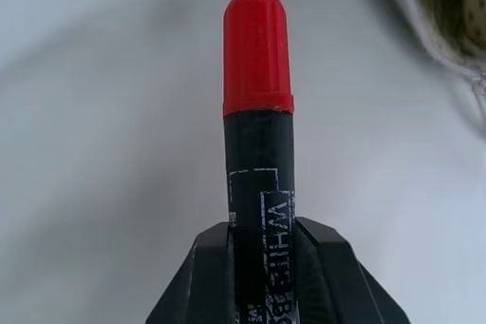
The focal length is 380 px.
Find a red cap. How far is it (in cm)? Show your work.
Position in the image: (258, 50)
Opposite edges: (223, 53), (289, 49)
Size in the image = √((289 − 223)² + (53 − 49)²) = 66 px
Real size ≈ 1.6 cm
Depth = focal length × real size / size in the image = 380 × 1.6 / 66 = 9.2 cm
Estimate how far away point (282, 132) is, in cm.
8.8
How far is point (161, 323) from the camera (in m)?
0.064
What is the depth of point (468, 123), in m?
0.222
